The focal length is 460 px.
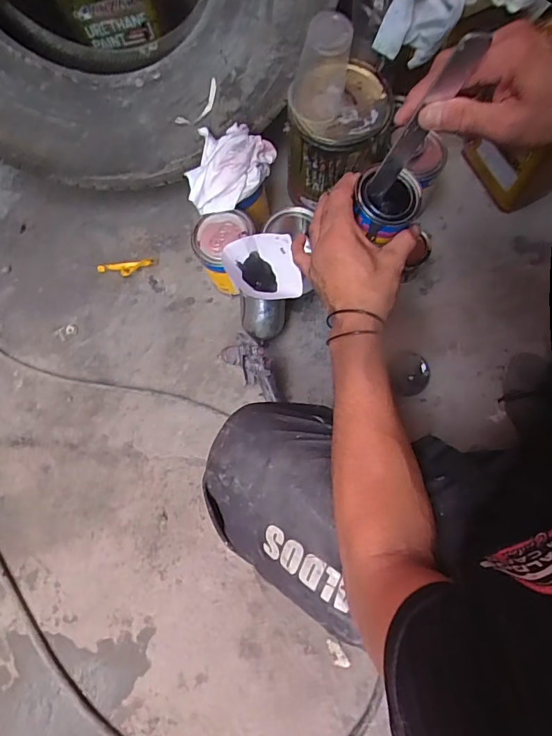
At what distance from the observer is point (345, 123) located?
0.696 metres

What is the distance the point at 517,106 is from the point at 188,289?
2.106 feet

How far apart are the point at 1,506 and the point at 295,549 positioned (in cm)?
59.8

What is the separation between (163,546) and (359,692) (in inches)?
14.76

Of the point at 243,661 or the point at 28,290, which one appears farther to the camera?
the point at 28,290

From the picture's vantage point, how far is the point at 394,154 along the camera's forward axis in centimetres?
43.1

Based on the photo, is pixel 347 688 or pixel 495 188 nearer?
pixel 347 688

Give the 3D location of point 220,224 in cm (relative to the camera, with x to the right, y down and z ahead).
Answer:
(-9.2, -23.5, 75.2)

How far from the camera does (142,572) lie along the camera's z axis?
2.437 feet

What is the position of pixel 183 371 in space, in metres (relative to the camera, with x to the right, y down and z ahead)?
(-0.169, 0.006, 0.841)

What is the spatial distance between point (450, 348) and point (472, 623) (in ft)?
2.044

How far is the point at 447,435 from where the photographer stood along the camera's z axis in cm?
78.4

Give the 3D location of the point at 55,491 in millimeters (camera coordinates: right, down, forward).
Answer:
(-371, 208, 774)

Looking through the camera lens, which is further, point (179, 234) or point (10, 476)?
point (179, 234)

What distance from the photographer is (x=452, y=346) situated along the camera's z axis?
81.3cm

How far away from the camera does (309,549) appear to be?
41.4 centimetres

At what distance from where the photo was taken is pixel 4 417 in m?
0.837

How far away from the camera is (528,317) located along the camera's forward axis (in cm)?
82.2

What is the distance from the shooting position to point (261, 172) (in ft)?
2.418

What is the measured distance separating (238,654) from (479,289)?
74.3 centimetres

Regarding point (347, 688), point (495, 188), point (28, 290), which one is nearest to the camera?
point (347, 688)

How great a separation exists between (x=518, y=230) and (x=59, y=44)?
886 mm

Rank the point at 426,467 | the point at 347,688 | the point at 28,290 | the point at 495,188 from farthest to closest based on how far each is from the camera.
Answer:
the point at 28,290, the point at 495,188, the point at 347,688, the point at 426,467
